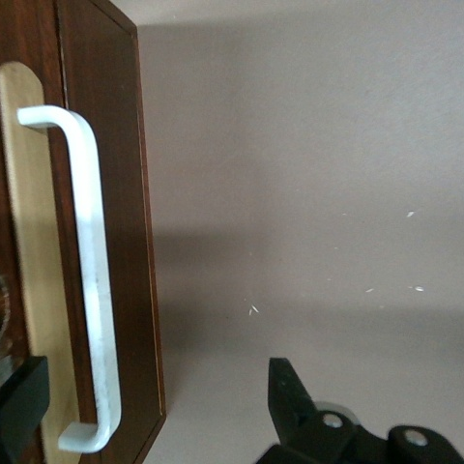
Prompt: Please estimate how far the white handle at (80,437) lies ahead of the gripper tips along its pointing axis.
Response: Around 1.4 cm

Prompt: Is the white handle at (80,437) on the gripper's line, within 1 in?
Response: No

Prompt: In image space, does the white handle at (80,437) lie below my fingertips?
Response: Yes

